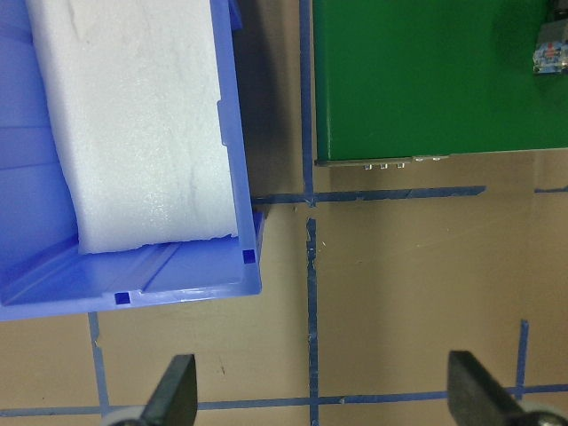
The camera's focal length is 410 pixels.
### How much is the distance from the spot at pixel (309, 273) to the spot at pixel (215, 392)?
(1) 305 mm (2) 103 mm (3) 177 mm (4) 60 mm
3

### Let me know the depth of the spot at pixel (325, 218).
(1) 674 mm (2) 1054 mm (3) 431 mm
3

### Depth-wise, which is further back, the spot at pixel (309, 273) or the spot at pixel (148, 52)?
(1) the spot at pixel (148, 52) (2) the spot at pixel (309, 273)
2

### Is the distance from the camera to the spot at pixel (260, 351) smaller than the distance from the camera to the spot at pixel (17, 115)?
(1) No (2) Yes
1

